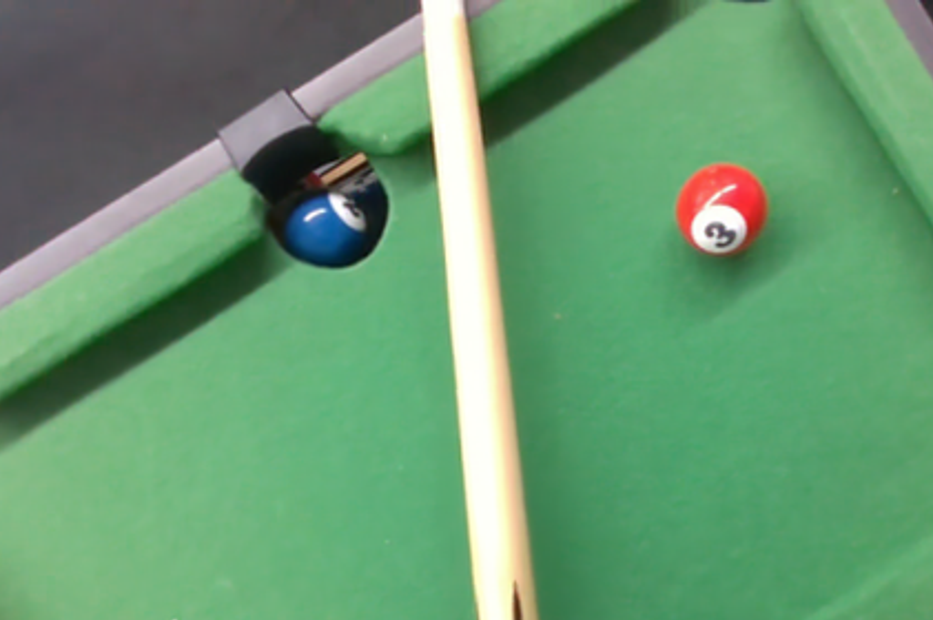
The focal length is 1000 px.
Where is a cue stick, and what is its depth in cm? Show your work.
Location: (504, 594)
Opposite edges: (452, 353), (507, 348)
Span in pixels = sqrt((507 - 452)^2 + (353 - 348)^2) = 55 px
Actual span: about 1.5 cm
Depth = focal length * actual span / span in pixels = 1000 * 1.5 / 55 = 27.3 cm
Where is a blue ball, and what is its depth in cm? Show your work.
Location: (326, 224)
Opposite edges: (284, 230), (368, 230)
Span in pixels = 368 - 284 = 84 px
Actual span: about 2.4 cm
Depth = focal length * actual span / span in pixels = 1000 * 2.4 / 84 = 28.6 cm
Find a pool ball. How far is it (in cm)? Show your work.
Location: (721, 209)
Opposite edges: (721, 164), (721, 255)
Span in pixels = 255 - 164 = 91 px
Actual span: about 2.5 cm
Depth = focal length * actual span / span in pixels = 1000 * 2.5 / 91 = 27.5 cm
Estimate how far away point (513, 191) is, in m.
0.291
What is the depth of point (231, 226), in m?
0.273
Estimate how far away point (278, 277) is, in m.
0.288
